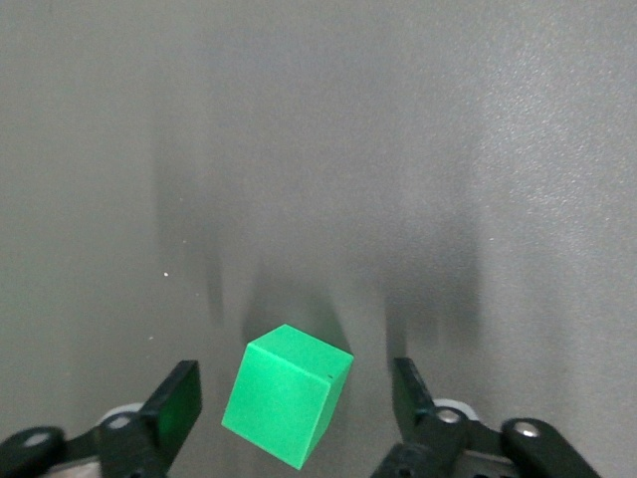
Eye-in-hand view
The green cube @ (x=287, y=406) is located 1.1 in from the end effector's fingertips.
